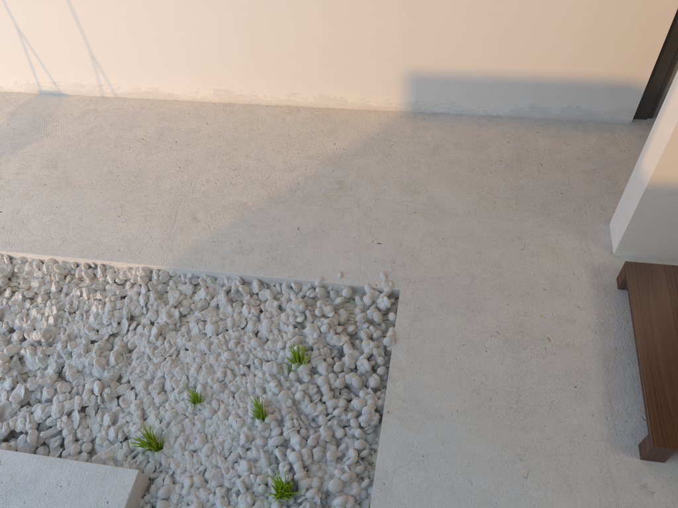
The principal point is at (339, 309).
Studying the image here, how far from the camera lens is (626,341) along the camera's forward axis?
6.55 feet

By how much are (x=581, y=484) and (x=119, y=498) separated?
4.48 feet

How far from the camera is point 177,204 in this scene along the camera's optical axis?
2.54 m

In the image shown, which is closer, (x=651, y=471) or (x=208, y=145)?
(x=651, y=471)

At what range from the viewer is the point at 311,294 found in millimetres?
2204

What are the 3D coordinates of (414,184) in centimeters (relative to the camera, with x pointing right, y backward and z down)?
(33, -252, -54)

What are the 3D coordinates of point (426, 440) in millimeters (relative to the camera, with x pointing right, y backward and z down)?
(273, -1832, 413)

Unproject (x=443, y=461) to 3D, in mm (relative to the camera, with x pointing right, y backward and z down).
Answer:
(319, -1791, 467)

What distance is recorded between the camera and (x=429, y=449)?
5.96ft

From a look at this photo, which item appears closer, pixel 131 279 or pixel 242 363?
pixel 242 363

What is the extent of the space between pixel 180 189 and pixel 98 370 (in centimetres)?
92

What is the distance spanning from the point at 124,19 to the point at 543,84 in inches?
75.4

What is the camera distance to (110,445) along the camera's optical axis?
1.92 m

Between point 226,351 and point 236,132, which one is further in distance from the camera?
point 236,132

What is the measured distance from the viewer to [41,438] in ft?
6.38

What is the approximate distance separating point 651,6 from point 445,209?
1086mm

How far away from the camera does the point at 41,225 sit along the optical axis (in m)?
2.52

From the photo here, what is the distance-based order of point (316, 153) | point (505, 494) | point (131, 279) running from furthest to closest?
point (316, 153) → point (131, 279) → point (505, 494)

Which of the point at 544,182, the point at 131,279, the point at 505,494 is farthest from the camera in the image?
the point at 544,182

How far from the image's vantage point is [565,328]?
204cm

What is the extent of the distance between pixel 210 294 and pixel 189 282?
10 cm

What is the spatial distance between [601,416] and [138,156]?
2251mm

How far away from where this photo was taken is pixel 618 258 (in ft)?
7.25
